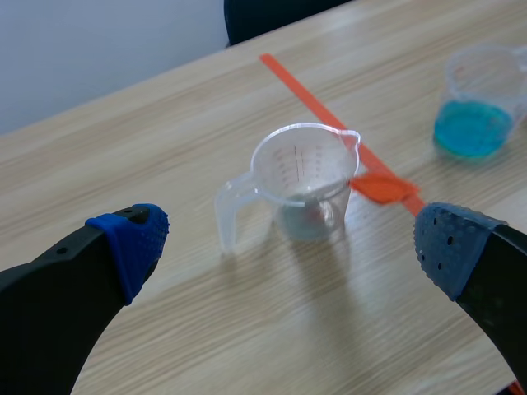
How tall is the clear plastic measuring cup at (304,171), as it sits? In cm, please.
8.6 centimetres
